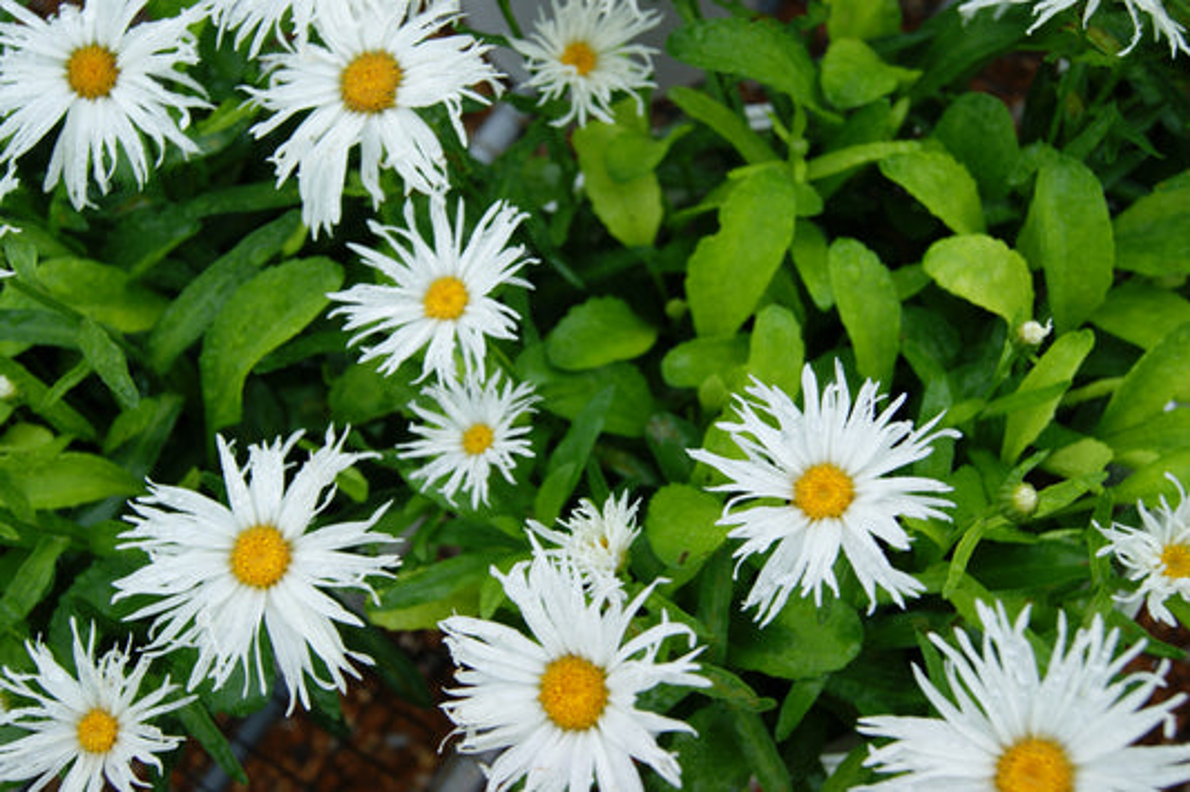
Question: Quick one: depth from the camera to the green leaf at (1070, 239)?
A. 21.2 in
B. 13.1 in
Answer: A

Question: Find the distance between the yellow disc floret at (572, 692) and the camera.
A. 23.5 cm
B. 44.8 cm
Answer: B

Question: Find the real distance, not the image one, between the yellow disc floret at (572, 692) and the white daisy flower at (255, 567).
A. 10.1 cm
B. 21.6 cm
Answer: A

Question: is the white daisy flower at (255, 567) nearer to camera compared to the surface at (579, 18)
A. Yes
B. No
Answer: A

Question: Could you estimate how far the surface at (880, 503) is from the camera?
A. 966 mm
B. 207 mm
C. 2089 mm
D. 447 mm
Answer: D

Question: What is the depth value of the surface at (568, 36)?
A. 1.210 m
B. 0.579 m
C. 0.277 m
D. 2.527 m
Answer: B

